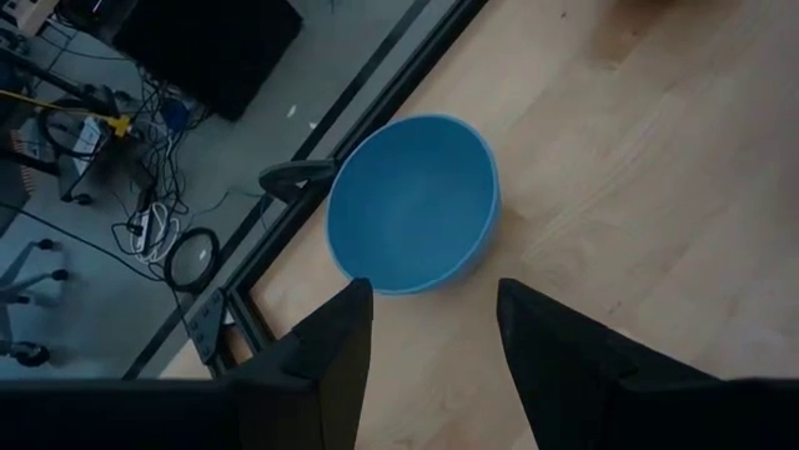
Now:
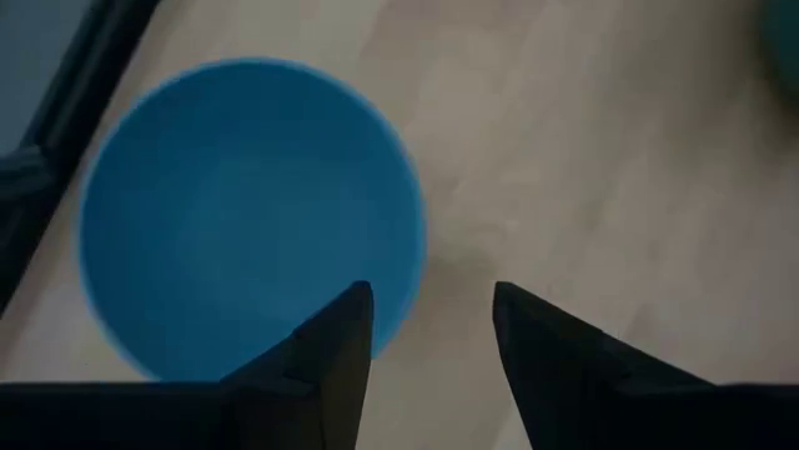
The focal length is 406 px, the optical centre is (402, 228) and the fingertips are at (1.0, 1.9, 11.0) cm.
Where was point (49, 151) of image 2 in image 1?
[337, 161]
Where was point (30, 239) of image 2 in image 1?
[311, 207]
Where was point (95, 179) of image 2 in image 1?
[338, 181]
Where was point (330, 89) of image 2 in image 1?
[471, 138]
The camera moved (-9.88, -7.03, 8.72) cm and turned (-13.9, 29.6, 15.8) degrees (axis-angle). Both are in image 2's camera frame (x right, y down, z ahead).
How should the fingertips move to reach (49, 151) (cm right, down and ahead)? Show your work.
In image 1: (337, 161)
Lens distortion: small
With the camera's turn undone = (337, 161) rotated by (13.9, -29.6, -15.8) degrees = (19, 81)
Parallax in y = 81 - 151 = -70 px
Pixels from centre = 81 - 228 = -147 px
Depth = (focal length · move down - pixels from centre · move ahead) / parallax = (406 · (-7.03) - (-147) · 8.72) / (-70) = (-2854.18 - (-1281.84)) / (-70) = -1572.34 / (-70) = 22.5 cm
Right of the camera ≈ -19.9 cm
Down from the camera ≈ -4.3 cm
From the fingertips = (right, down, depth) - fingertips = (-19.9, -4.3, 22.5) - (1.0, 1.9, 11.0) = (-20.9, -6.2, 11.5) cm
Between the fingers? no
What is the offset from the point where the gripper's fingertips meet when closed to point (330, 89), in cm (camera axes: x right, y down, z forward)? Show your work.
In image 1: (471, 138)
Lens distortion: small
With the camera's turn undone = (471, 138) rotated by (13.9, -29.6, -15.8) degrees = (204, 29)
Parallax in x = 204 - 330 = -126 px
Pixels from centre = 204 - 402 = -198 px
Depth = (focal length · move right - pixels from centre · move ahead) / parallax = (406 · (-9.88) - (-198) · 8.72) / (-126) = (-4011.28 - (-1726.56)) / (-126) = -2284.72 / (-126) = 18.1 cm
Right of the camera = (x - centre x) · depth / focal length = (330 - 402) · 18.1 / 406 = -3.2 cm
Down from the camera = (y - centre y) · depth / focal length = (89 - 228) · 18.1 / 406 = -6.2 cm
From the fingertips = (right, down, depth) - fingertips = (-3.2, -6.2, 18.1) - (1.0, 1.9, 11.0) = (-4.2, -8.1, 7.1) cm
Between the fingers? no
